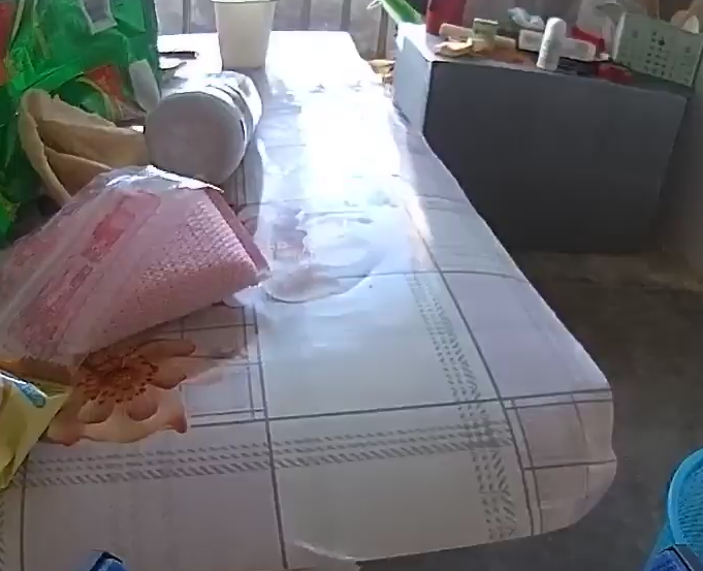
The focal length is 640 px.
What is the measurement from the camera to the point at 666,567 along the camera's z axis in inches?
3.72

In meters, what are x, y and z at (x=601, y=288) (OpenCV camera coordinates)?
(0.516, -0.004, 1.252)

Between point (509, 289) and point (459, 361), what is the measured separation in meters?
0.074

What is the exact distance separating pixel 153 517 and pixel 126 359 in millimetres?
84

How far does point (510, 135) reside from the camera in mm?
1178

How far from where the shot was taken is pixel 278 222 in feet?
1.259

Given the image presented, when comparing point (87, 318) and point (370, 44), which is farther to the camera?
point (370, 44)

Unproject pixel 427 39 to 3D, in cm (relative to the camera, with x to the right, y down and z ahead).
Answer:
(15.0, -51.7, 125.4)

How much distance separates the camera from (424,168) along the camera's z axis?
0.478 metres

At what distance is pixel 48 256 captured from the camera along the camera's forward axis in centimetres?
27.5

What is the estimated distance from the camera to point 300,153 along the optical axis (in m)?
0.482

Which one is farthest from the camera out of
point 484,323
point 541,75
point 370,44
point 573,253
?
point 370,44

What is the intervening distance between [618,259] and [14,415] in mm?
1360

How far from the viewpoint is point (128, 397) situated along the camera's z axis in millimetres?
255

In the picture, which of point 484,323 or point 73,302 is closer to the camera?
point 73,302

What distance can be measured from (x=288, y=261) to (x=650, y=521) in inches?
27.48

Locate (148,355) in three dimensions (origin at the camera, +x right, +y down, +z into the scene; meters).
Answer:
(-0.093, 0.030, 0.278)

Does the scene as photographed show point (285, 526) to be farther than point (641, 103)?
No

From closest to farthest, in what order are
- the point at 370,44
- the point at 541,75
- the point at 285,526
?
1. the point at 285,526
2. the point at 541,75
3. the point at 370,44

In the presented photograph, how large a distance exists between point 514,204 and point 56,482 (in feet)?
3.826

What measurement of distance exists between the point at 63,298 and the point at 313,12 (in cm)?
227.3

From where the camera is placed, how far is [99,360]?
272 millimetres

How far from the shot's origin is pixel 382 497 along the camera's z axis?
23.1 centimetres
